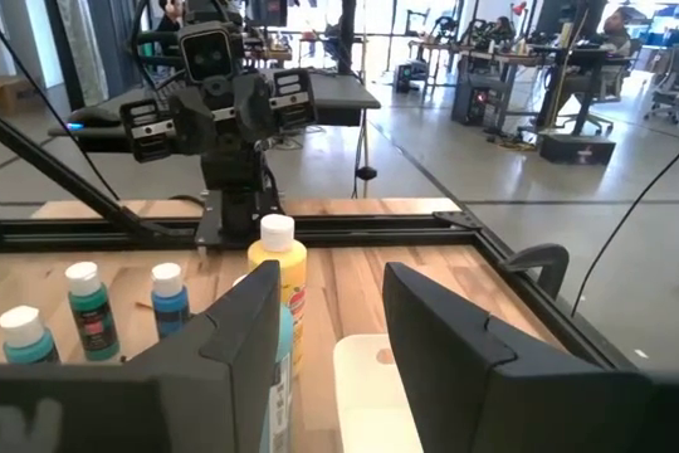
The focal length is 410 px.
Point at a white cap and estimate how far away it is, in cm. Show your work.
Position in the image: (19, 321)
Opposite edges: (15, 307), (28, 345)
Apparent size = sqrt((28 - 15)^2 + (345 - 307)^2) = 40 px
Actual size ≈ 3.2 cm
Depth = focal length * actual size / apparent size = 410 * 3.2 / 40 = 32.8 cm
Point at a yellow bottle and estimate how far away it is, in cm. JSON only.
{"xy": [279, 247], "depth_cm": 32.3}
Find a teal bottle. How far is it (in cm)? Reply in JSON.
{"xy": [89, 300], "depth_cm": 37.5}
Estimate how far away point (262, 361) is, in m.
0.08
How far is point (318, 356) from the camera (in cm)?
42.1
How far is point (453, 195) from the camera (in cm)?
306.0
